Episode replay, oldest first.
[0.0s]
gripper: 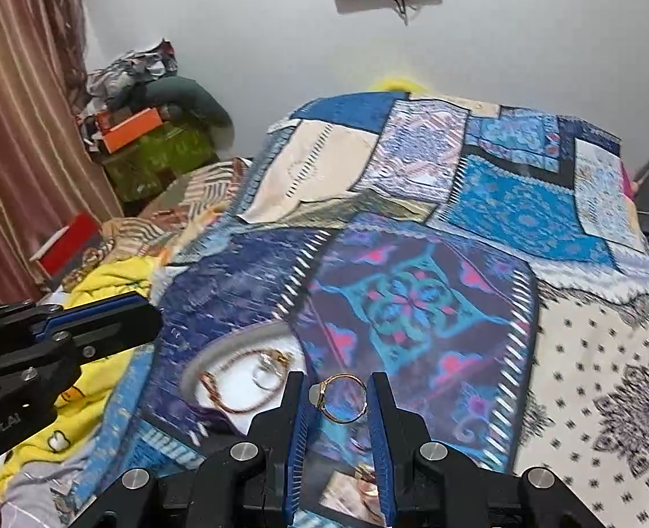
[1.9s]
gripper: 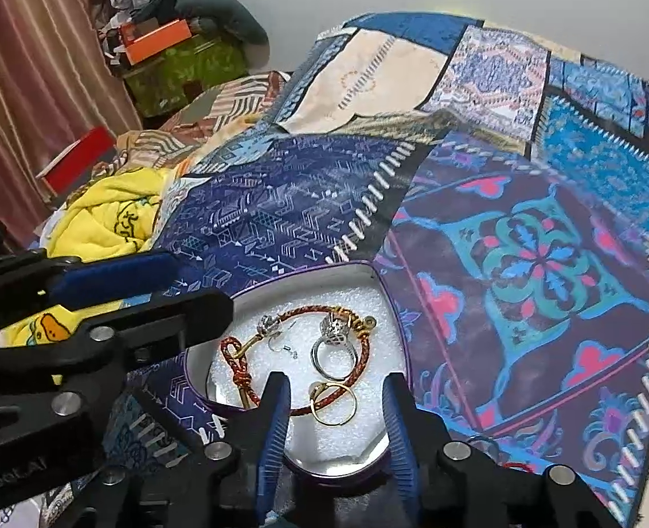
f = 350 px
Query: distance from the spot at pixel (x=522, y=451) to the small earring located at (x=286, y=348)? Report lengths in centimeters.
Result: 12.4
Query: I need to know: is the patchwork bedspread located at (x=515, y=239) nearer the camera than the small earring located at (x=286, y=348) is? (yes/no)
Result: no
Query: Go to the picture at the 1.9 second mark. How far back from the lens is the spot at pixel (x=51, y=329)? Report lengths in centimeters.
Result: 35.5
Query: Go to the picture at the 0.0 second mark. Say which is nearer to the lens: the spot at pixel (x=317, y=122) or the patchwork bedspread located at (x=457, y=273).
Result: patchwork bedspread located at (x=457, y=273)
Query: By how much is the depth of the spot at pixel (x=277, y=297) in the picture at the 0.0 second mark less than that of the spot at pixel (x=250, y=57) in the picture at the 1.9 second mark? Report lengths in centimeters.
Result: 124.8
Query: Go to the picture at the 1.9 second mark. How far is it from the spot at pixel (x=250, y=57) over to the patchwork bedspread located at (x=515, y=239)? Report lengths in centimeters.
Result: 181.6
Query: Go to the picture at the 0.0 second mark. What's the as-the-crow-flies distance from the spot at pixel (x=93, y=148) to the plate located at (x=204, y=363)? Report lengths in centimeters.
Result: 177.5
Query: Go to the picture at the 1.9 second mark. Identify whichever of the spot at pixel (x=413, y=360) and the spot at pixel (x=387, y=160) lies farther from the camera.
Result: spot at pixel (x=387, y=160)
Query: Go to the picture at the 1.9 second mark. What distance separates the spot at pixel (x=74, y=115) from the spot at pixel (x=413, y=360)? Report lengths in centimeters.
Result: 189.2
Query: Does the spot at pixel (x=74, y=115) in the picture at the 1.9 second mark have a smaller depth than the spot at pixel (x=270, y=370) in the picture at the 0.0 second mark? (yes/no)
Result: no
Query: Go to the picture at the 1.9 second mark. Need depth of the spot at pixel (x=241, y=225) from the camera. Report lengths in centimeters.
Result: 24.0
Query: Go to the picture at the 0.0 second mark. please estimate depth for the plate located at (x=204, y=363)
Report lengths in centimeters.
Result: 25.3
